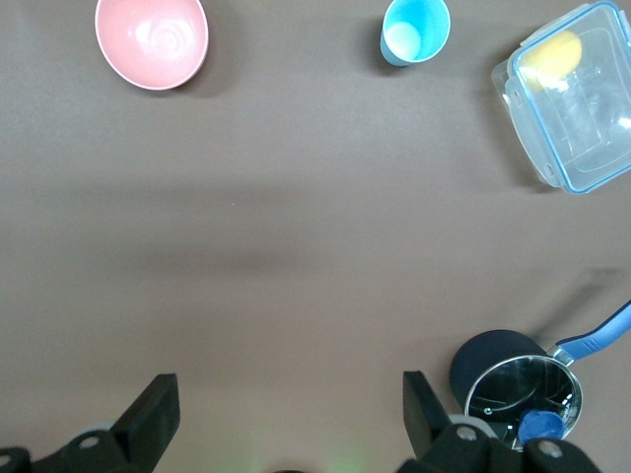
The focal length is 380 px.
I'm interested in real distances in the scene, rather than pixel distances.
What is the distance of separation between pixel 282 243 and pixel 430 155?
10.01 inches

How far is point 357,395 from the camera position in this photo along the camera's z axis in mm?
647

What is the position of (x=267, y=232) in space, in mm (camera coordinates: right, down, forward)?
(-76, -9, 578)

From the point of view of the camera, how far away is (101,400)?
648 millimetres

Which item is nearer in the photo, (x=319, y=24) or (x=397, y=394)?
(x=319, y=24)

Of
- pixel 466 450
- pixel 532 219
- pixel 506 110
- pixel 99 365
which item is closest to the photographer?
pixel 466 450

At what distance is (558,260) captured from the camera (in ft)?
1.93

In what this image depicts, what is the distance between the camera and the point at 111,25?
47.8 cm

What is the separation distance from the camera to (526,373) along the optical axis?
606 mm

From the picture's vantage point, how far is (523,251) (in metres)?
0.59

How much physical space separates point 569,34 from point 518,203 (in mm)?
225

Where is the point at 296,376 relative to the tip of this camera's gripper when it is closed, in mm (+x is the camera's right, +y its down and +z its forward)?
(-25, 173, 473)

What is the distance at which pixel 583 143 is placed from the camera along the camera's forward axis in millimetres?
508

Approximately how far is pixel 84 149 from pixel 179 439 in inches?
19.95

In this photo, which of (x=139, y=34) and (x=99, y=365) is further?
(x=99, y=365)

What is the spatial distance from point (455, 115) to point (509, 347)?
34.9 cm

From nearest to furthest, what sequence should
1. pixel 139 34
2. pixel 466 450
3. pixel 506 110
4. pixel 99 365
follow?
pixel 466 450, pixel 139 34, pixel 506 110, pixel 99 365

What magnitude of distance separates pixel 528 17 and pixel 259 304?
0.56 meters

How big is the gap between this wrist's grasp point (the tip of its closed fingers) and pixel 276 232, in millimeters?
423

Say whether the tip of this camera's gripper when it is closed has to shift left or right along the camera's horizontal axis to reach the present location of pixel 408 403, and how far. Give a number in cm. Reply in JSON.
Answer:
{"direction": "right", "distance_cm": 4.4}

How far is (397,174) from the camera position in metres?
0.56

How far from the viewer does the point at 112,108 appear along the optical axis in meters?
0.54

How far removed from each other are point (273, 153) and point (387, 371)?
398mm

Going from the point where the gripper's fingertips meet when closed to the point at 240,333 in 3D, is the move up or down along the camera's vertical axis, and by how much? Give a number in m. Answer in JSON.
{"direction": "down", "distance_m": 0.095}

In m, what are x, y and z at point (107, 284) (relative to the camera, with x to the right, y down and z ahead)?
(-0.331, 0.073, 0.598)

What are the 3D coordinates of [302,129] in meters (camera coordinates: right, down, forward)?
(-0.022, -0.155, 0.543)
